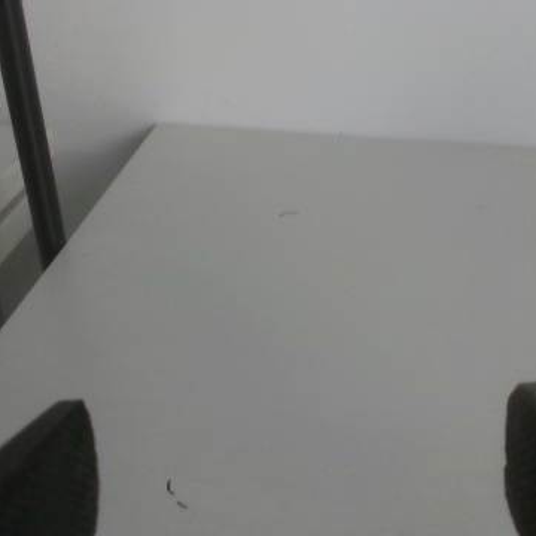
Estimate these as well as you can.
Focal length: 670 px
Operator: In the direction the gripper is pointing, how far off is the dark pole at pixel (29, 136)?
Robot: 30.5 centimetres
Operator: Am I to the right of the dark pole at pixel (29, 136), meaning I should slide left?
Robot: Yes
